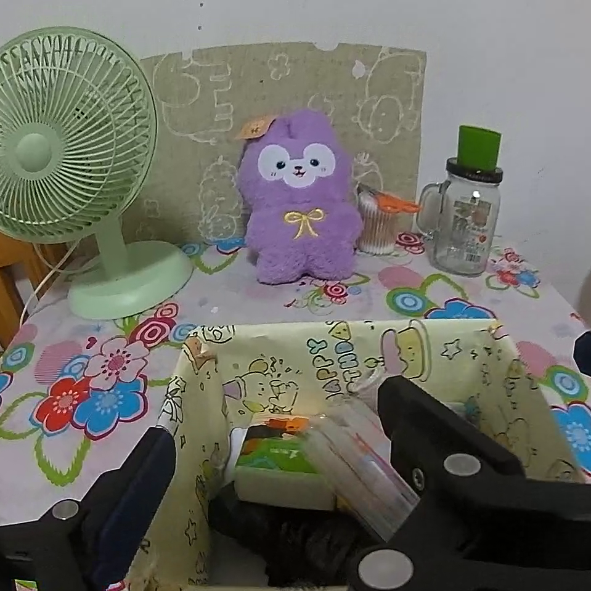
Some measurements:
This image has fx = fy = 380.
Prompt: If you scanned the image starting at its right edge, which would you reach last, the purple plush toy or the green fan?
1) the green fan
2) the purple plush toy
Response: 1

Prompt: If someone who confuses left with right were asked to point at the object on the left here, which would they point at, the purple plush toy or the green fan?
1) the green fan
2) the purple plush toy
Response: 2

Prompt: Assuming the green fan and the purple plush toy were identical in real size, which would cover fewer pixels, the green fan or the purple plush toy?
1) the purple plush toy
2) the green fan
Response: 1

